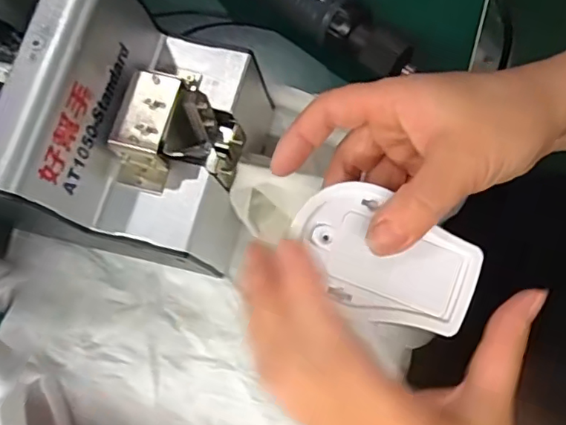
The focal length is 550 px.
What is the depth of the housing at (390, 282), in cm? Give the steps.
Opposite edges: (301, 207), (467, 312)
Physical size: about 9.1 cm
Size in pixels = sqrt((467 - 301)^2 + (312 - 207)^2) = 196 px
Distance = focal length * physical size / size in pixels = 550 * 9.1 / 196 = 25.5 cm
